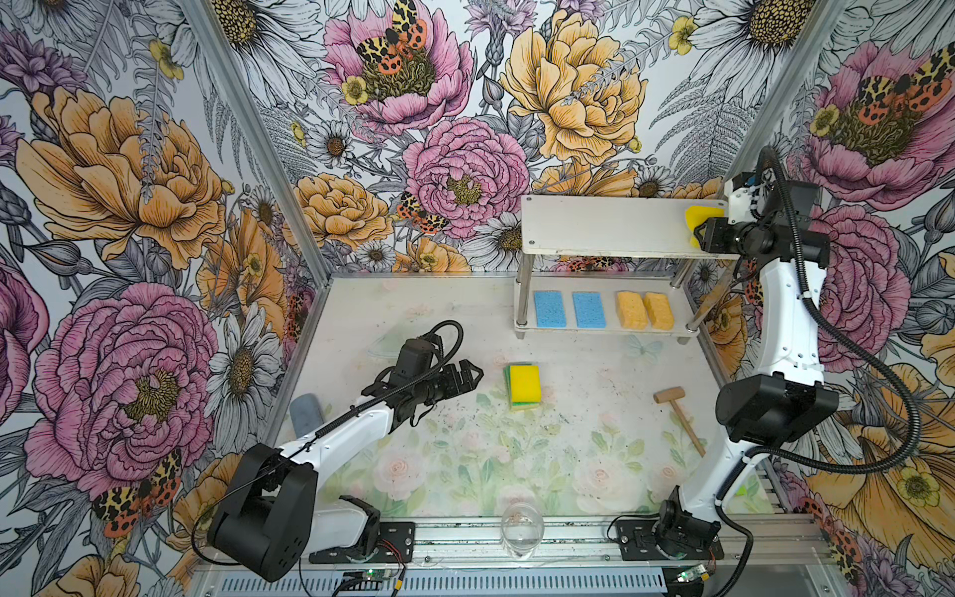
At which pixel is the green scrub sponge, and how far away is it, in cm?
(524, 381), 91.8 cm
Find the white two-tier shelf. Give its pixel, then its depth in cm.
(593, 266), 128.6 cm
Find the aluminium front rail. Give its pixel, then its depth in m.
(563, 540), 0.765 m
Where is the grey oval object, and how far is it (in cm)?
(305, 415), 89.2 cm
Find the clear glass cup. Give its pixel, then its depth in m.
(522, 523), 0.783 m
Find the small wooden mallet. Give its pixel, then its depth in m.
(670, 394), 0.946 m
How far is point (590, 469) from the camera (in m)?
0.85
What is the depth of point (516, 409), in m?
0.93
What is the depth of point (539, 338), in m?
1.08
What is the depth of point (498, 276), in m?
1.29
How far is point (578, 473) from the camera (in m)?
0.84
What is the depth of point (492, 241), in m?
1.20
